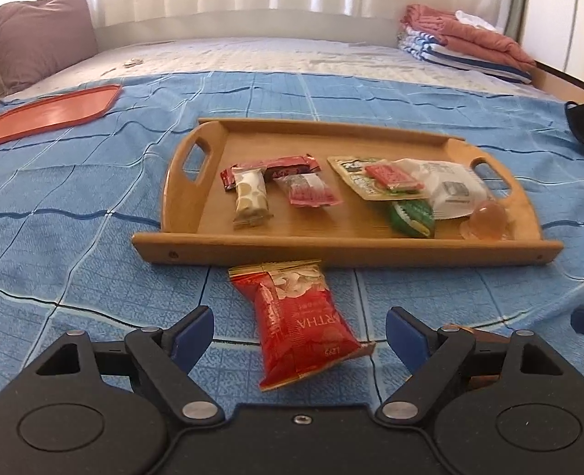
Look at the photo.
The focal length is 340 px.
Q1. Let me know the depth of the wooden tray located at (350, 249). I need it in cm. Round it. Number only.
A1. 24

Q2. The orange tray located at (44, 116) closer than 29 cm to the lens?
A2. No.

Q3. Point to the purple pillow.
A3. (39, 35)

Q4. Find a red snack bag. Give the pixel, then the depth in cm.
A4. (301, 324), 18 cm

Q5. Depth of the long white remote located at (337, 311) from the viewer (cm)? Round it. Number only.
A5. No long white remote visible.

